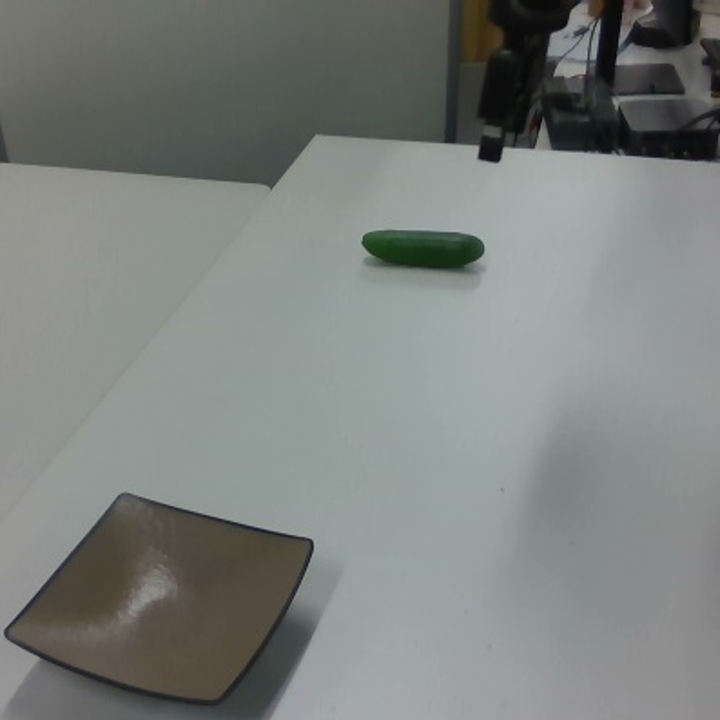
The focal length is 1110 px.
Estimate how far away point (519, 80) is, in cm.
102.2
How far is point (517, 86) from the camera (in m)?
1.028
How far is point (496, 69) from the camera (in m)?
0.983
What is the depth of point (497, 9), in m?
0.992
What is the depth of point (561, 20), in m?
0.990
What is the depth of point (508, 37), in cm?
99.5
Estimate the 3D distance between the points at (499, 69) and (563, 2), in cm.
8.0
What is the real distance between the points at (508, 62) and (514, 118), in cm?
14.1
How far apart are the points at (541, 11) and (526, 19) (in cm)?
1.3
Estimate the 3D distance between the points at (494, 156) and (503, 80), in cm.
7.4
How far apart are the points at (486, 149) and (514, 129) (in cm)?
9.8
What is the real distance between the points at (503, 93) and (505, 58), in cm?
2.9
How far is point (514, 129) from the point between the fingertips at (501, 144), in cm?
4.4
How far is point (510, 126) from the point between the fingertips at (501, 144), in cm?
4.4
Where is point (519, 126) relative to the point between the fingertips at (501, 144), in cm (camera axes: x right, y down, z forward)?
2.4, -2.5, 2.7
